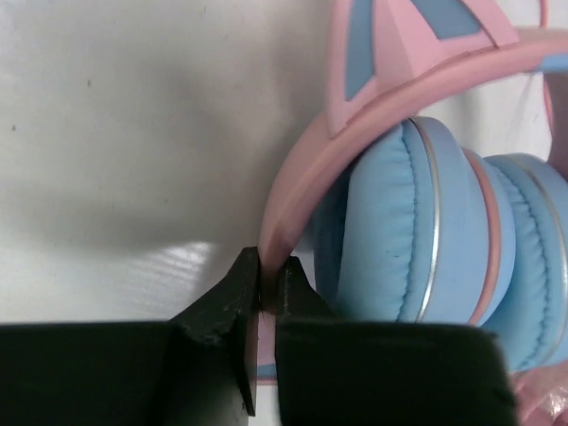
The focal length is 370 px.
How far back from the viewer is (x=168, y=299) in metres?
0.155

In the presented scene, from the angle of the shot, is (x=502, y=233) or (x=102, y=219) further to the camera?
(x=102, y=219)

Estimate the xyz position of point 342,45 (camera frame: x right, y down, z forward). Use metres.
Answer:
(0.015, -0.043, 0.095)

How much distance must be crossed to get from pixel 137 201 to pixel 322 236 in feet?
0.219

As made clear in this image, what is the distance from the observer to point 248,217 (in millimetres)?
155

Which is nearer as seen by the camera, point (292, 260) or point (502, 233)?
point (502, 233)

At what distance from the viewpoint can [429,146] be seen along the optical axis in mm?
101

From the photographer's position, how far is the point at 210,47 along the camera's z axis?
0.396 feet

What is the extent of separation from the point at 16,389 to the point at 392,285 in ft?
0.276

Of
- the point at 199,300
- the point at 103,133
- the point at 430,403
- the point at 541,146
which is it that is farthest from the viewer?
the point at 541,146

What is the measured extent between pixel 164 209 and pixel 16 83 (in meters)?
0.057

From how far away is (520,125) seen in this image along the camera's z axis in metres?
0.205

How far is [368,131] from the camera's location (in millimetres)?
100

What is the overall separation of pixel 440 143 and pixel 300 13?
0.067 meters

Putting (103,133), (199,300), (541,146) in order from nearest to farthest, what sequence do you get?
1. (199,300)
2. (103,133)
3. (541,146)

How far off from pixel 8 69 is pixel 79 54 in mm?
19

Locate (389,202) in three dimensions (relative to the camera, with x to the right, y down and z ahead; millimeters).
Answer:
(28, -3, 97)

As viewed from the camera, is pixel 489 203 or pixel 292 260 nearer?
pixel 489 203

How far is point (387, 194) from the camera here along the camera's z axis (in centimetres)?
9.7

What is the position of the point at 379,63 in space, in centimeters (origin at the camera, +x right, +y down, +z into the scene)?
(2.5, -3.8, 9.6)

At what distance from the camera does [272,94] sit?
13.6 cm

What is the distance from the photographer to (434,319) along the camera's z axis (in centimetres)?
10.0

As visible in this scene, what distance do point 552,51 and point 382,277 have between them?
71mm
